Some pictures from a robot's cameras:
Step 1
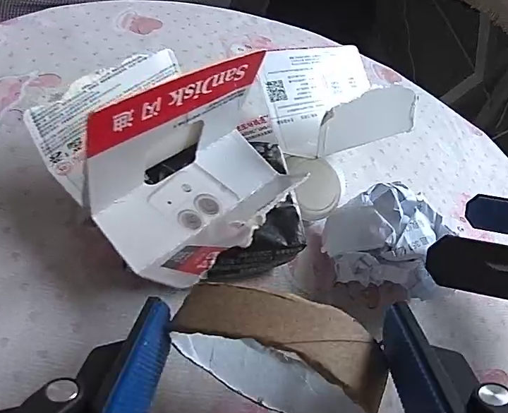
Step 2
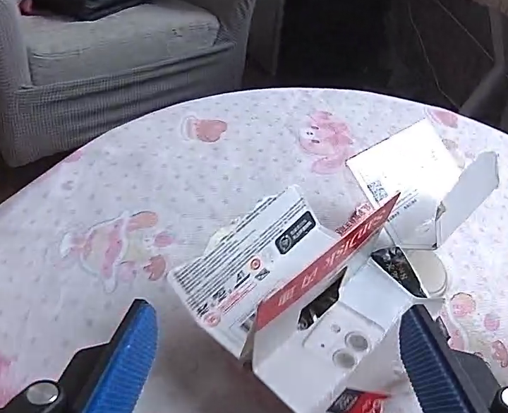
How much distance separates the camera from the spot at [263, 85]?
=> Depth: 1.506 metres.
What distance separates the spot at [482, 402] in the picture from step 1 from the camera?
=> About 0.070 metres from the camera.
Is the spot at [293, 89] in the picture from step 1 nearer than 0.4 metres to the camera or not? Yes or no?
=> yes
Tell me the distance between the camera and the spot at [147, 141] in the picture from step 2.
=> About 0.294 metres from the camera.
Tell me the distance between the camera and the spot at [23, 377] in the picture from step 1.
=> About 0.118 metres from the camera.
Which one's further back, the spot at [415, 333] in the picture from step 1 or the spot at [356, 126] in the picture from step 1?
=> The spot at [356, 126] in the picture from step 1 is farther.
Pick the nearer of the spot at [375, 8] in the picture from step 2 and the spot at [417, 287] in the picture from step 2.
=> The spot at [417, 287] in the picture from step 2 is closer.
